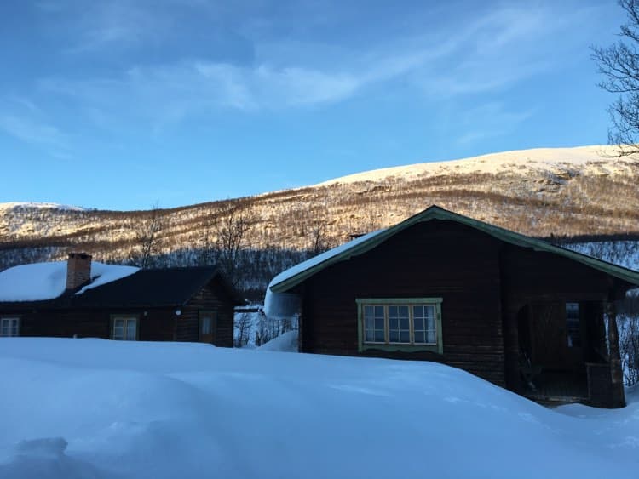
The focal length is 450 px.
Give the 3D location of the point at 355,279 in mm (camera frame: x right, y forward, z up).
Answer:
(1015, 12484, -1123)

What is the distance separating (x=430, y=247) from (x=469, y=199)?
5381cm

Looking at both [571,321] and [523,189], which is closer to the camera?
[571,321]

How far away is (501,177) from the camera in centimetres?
7394

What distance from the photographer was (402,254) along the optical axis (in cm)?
1212

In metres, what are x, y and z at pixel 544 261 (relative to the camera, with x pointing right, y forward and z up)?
(5.57, 11.05, -0.55)

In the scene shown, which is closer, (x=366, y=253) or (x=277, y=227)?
(x=366, y=253)

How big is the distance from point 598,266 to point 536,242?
1416 mm

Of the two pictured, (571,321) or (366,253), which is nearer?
(366,253)

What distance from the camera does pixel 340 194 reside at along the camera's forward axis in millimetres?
74875

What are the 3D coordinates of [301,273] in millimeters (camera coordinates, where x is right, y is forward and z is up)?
(-495, 12039, -921)

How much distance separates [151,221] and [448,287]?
6954cm

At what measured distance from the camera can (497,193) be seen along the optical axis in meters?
65.2

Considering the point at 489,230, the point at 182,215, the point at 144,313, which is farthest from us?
the point at 182,215

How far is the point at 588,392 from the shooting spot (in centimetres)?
1090

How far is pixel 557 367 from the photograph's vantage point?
1557 centimetres

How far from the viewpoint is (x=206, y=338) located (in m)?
20.5

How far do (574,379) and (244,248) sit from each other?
4174 cm

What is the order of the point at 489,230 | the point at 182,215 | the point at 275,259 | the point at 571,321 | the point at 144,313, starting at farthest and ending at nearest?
the point at 182,215
the point at 275,259
the point at 144,313
the point at 571,321
the point at 489,230

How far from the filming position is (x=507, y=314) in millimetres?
11273

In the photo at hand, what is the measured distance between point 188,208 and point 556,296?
75352 millimetres

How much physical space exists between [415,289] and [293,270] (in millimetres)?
3534

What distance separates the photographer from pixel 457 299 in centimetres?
1149
